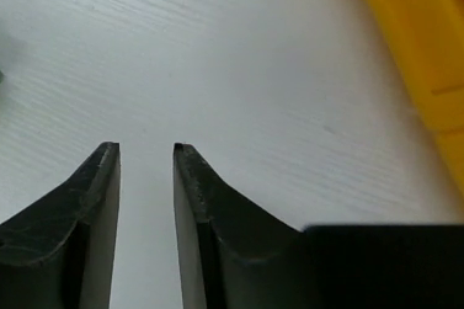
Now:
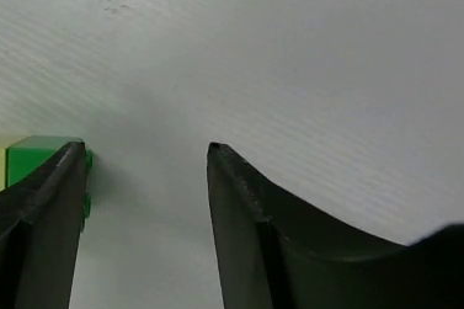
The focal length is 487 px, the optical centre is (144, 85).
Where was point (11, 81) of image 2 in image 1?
out of view
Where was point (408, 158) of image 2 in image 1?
[191, 66]
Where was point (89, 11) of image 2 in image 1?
out of view
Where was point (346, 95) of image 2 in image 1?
[135, 21]
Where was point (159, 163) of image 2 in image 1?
out of view
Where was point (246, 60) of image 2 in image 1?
[55, 4]
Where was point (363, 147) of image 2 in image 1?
[154, 61]
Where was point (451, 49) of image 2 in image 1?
out of view
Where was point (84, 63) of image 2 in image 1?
out of view
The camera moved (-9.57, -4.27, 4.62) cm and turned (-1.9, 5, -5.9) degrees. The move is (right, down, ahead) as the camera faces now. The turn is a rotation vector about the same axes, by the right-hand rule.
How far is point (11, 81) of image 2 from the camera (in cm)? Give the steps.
Same point in image 1: out of view, so can't triangulate
Estimated depth ≈ 18.0 cm
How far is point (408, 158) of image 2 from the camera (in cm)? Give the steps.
Same point in image 1: (191, 66)
Lens distortion: small
With the camera's turn undone = (191, 66) rotated by (1.9, -5, 5.9) degrees = (151, 53)
Disparity in x = 151 - 408 = -257 px
Pixels from centre = 151 - 144 = 7 px
Depth = (focal length · move right - pixels from centre · move ahead) / disparity = (487 · (-9.57) - 7 · 4.62) / (-257) = (-4660.59 - 32.34) / (-257) = -4692.93 / (-257) = 18.3 cm
